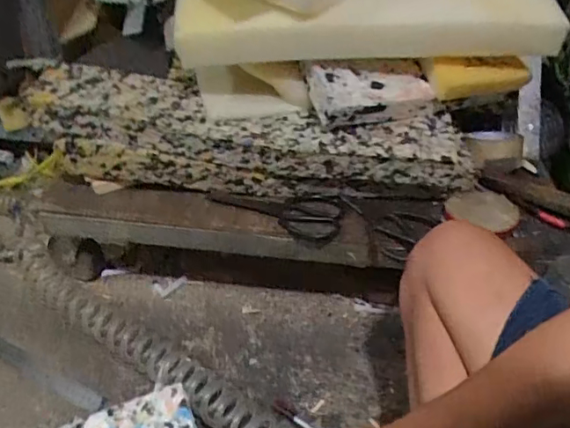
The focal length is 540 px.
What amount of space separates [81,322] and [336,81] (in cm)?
54.3

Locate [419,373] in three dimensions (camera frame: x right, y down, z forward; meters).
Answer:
(0.144, 0.171, 0.574)

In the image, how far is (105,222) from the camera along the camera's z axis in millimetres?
805

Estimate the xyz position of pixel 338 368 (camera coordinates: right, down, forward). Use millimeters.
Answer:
(81, 234, 811)

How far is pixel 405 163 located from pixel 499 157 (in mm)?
209

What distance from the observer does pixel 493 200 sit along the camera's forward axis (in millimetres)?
826

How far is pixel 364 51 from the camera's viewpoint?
756 mm

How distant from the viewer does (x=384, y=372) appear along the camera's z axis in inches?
32.01

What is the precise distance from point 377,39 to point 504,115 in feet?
1.200

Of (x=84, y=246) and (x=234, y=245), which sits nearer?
(x=234, y=245)

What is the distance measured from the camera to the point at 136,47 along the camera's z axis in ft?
3.491

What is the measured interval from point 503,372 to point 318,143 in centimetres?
48.3

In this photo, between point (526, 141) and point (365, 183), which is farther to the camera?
point (526, 141)

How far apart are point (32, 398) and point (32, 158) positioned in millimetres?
658

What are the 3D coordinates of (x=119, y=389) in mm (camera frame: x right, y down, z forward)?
(-240, 254, 776)

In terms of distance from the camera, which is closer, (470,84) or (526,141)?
(470,84)

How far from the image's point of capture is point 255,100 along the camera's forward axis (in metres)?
0.818

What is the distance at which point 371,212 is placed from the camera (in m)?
0.814

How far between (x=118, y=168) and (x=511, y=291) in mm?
577

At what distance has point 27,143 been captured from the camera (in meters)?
1.225

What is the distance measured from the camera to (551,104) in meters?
0.967
